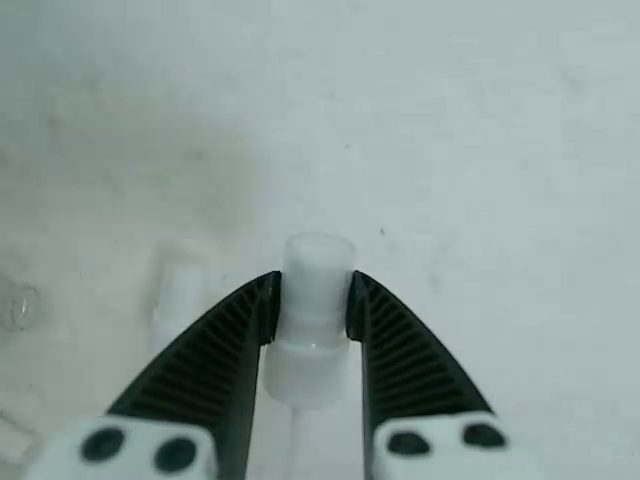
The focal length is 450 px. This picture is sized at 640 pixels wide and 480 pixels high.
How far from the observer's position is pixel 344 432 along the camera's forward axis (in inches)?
8.66

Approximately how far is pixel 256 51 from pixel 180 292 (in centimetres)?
10.1

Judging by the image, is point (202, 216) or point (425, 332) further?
point (202, 216)

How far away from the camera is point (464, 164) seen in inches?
6.97

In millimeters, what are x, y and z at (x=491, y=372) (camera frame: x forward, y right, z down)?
(208, 75, 61)

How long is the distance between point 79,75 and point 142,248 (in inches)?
2.72

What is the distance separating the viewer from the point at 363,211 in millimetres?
183

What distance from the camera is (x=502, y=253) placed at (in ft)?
0.621

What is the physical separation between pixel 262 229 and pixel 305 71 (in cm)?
6.3

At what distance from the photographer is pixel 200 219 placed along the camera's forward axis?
184 mm

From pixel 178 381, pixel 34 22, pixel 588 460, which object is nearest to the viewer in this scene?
pixel 178 381

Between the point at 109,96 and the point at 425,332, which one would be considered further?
the point at 109,96

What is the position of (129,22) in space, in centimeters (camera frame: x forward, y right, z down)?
(16.1, -7.1, -7.7)

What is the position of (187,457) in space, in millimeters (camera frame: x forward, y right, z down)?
(72, -22, 34)

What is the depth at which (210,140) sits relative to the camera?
6.84 inches

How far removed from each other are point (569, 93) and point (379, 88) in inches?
2.79

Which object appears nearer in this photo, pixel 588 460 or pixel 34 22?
pixel 34 22

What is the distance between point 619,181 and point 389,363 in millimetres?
140

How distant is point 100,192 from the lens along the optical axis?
0.180 m

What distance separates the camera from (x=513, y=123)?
0.172 meters

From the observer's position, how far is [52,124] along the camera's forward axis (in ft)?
0.563

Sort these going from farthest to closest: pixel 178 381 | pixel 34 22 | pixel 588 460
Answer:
pixel 588 460, pixel 34 22, pixel 178 381
